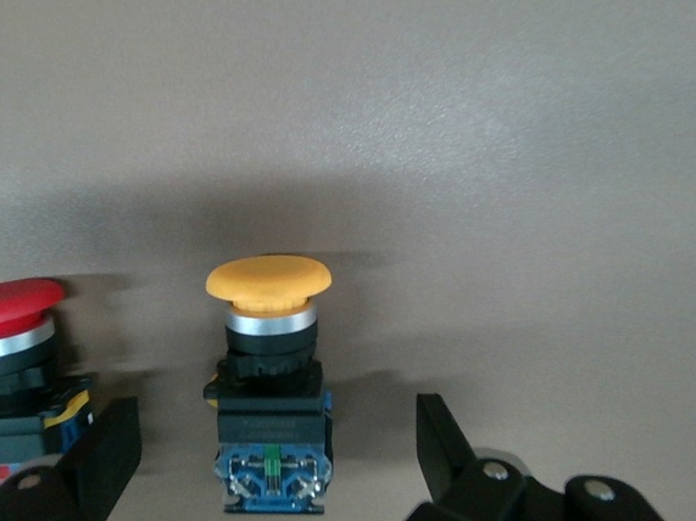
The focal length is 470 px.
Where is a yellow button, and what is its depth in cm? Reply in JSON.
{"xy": [266, 285], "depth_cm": 14.4}
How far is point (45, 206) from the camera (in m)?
0.169
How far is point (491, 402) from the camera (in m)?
0.171
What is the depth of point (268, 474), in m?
0.149
